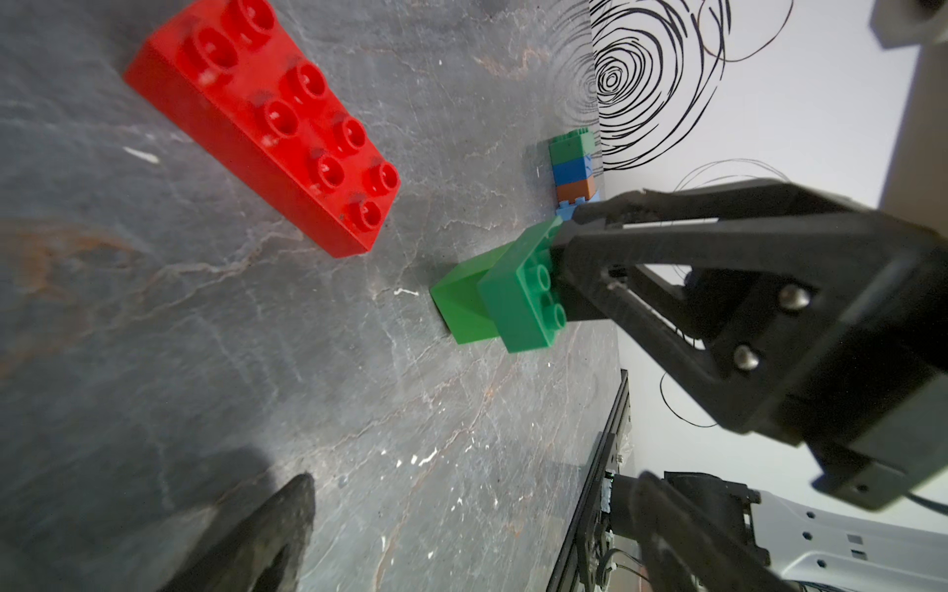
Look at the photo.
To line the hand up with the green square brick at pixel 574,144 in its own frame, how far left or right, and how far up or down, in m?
right: 0.101; up: 0.068
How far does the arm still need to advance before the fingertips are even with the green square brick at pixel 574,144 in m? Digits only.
0.289
